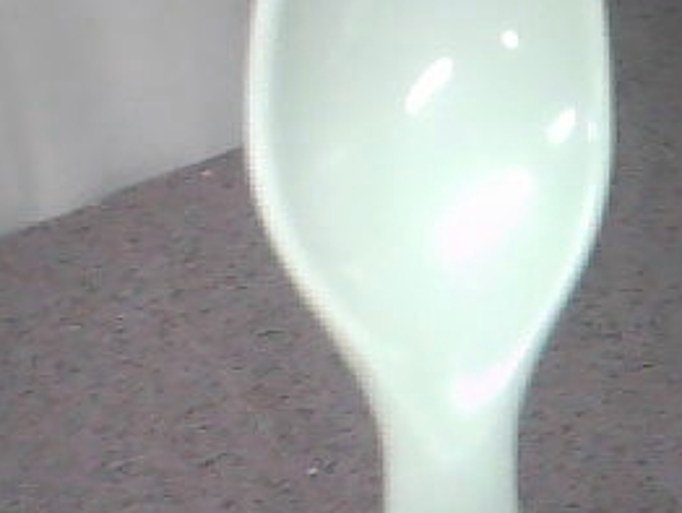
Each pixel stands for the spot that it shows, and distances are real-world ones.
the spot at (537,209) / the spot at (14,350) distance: 45.7 cm.
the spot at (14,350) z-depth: 57.0 cm.
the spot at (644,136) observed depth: 69.1 cm.
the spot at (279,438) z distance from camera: 52.7 cm.
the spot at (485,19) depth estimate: 15.4 cm.
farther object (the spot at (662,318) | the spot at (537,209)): The spot at (662,318).
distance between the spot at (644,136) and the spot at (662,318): 13.9 cm.
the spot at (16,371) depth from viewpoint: 56.1 cm.
